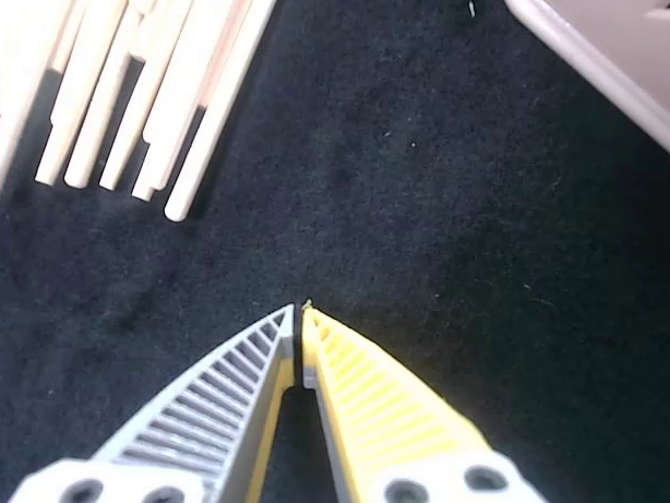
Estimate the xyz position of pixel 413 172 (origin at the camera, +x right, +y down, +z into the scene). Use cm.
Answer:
(2.3, -2.3, 14.7)

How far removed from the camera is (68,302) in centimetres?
16.4

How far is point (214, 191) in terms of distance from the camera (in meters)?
0.157

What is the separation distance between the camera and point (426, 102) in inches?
5.81

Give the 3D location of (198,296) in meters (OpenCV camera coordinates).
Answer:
(-0.044, 0.014, 0.157)

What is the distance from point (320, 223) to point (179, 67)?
6.8 centimetres

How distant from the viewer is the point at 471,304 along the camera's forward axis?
0.145m

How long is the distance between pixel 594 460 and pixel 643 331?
39mm

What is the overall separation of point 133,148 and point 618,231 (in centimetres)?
15.0

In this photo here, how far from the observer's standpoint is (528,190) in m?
0.144

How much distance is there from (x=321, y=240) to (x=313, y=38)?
2.42 inches

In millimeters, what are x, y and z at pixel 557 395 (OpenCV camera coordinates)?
(63, 41, 143)

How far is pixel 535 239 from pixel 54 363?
0.153 meters

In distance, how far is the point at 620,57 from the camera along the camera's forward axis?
0.141m

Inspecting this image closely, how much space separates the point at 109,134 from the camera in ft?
0.537

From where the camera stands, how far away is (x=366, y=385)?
0.100m

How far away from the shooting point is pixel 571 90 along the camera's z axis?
0.145 metres

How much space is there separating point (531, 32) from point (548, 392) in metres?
0.104
